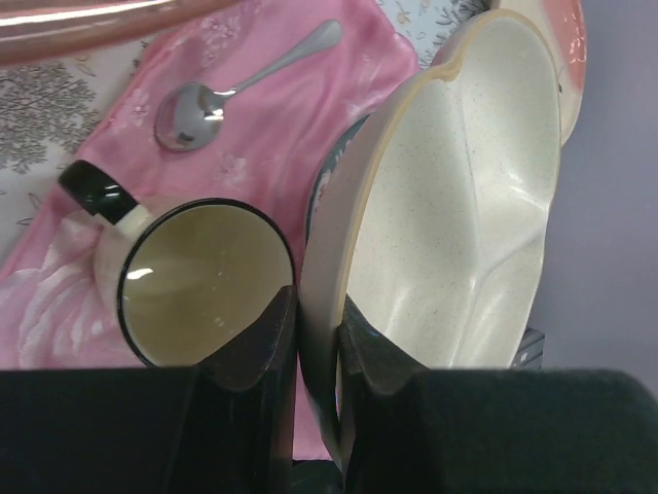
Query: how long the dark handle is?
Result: 1.1 inches
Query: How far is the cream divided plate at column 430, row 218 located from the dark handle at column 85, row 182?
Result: 5.6 inches
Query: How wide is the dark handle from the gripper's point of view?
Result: 0.6 inches
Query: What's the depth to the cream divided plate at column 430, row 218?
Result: 6.8 inches
